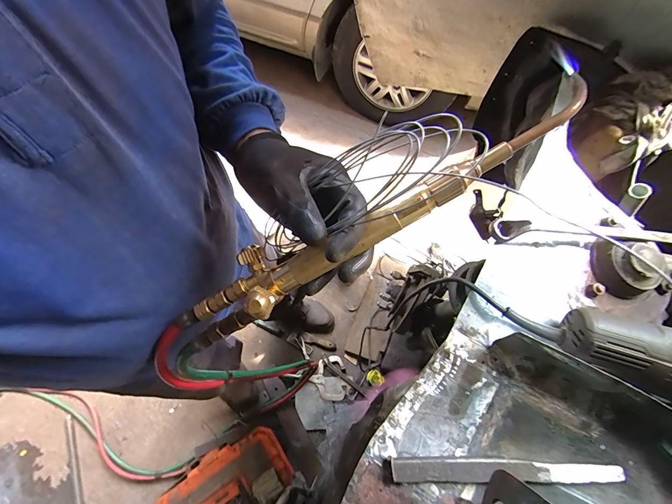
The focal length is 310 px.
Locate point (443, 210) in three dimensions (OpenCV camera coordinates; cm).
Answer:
(48.3, -18.5, 141.9)

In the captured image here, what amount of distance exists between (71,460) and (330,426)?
93.6 cm

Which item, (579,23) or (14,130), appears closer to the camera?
(14,130)

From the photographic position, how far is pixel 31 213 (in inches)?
7.38

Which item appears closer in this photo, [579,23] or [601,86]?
[579,23]

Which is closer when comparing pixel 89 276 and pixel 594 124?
pixel 89 276

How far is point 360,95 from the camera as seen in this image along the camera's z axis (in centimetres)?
179.0

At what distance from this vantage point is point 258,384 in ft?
4.03

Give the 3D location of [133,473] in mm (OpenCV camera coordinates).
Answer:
(-706, 773, 1098)

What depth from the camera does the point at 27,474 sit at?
111.8 cm

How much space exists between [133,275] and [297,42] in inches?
70.85

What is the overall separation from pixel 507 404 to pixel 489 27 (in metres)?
0.72

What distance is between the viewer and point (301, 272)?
271mm

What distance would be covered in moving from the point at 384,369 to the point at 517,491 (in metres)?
1.06

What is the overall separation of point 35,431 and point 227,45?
1.59 m

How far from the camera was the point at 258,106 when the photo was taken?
12.30 inches

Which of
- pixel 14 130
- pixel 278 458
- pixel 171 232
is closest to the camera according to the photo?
pixel 14 130

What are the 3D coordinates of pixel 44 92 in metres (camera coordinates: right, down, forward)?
(-0.153, -0.084, 0.165)

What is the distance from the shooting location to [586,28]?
1.820ft

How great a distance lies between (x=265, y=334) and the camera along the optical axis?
4.345 ft

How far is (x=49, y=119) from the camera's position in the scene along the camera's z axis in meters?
0.17

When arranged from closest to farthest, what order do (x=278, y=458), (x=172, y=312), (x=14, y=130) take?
(x=14, y=130), (x=172, y=312), (x=278, y=458)

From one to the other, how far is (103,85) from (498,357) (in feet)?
1.40
